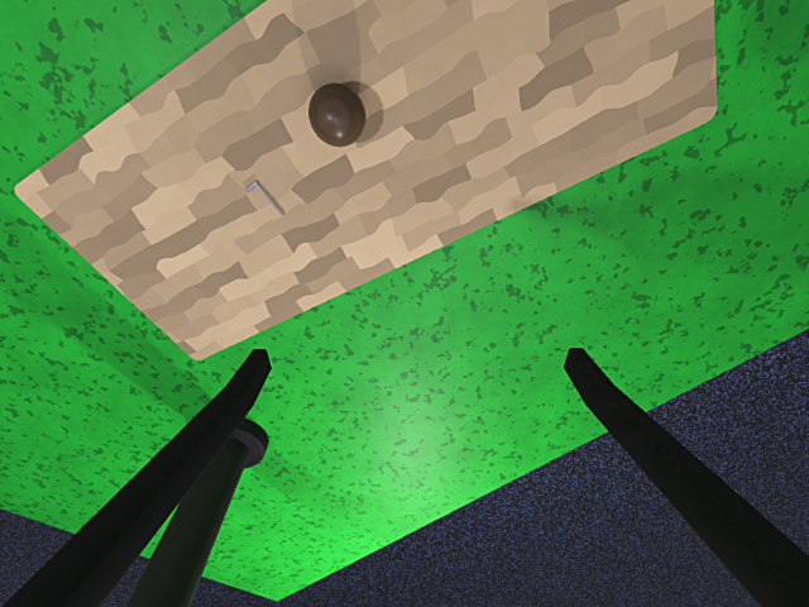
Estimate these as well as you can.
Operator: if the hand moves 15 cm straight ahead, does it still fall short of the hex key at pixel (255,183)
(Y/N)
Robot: Y
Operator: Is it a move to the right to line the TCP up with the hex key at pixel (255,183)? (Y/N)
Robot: N
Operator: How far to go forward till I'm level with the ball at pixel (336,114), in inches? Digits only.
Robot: 7.5
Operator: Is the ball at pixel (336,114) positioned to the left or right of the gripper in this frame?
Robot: left
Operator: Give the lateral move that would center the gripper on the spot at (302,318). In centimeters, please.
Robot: 11.7 left
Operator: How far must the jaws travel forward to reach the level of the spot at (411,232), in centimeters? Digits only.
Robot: 23.2
